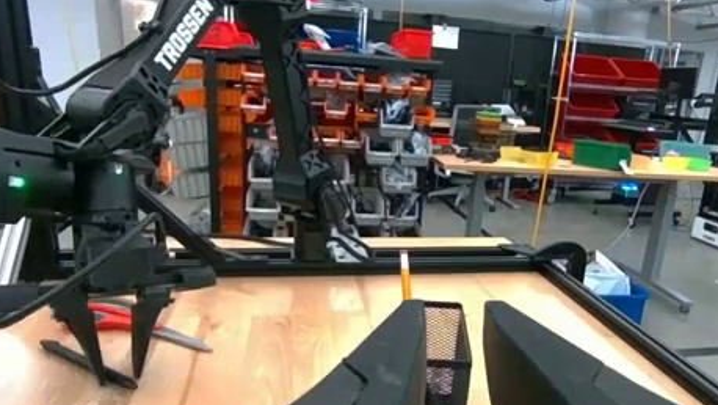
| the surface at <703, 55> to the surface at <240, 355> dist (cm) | 590.6 |
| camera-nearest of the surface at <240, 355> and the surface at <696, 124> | surface at <240, 355> |
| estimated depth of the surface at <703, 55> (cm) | 490.8 |
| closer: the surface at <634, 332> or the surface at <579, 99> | surface at <634, 332> |
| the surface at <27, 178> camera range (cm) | 43.3 |
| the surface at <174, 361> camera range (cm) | 51.5 |
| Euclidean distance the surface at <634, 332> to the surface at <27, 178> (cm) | 63.3 |
